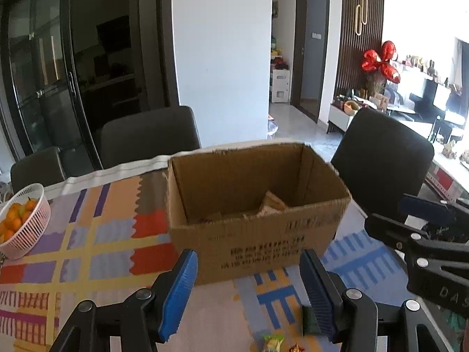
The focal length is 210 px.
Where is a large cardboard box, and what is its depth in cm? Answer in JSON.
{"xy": [215, 195], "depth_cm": 38.4}
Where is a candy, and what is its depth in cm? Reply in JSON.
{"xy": [272, 342], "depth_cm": 23.9}
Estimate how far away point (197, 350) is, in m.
0.238
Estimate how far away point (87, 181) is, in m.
0.538
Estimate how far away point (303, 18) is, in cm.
236.9
